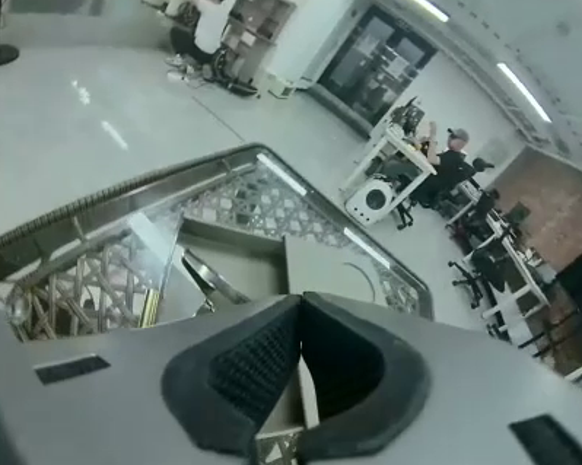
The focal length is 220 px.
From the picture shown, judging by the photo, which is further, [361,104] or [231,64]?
[361,104]

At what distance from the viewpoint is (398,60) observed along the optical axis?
3.542 meters

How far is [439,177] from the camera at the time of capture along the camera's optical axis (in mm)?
1931

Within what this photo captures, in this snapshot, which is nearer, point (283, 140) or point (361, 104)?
point (283, 140)

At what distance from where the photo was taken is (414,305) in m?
0.471

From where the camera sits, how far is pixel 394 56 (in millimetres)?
3522

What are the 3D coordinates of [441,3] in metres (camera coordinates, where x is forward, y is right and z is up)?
(1.670, 2.211, 3.213)

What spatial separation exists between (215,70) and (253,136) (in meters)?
1.151

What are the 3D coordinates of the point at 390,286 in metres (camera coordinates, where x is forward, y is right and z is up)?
(0.474, 0.219, -0.128)

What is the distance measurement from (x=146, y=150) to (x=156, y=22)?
3.228 metres

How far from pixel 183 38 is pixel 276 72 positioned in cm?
144.7

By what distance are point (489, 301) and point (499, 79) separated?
3.692m

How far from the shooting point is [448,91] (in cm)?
332.2

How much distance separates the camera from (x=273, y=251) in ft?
1.084

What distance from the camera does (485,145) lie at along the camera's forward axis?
343.1cm

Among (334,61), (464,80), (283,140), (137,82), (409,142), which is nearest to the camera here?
(137,82)

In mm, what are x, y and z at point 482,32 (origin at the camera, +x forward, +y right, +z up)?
(1657, 2806, 2734)

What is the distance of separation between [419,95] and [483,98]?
1.414 meters

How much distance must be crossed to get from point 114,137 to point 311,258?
155.7 cm

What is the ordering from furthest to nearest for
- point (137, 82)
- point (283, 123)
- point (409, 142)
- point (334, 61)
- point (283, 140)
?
point (334, 61) → point (283, 123) → point (283, 140) → point (409, 142) → point (137, 82)

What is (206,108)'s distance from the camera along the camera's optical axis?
1.855 meters

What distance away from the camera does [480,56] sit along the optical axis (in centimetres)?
218.9

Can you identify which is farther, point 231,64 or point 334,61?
point 334,61
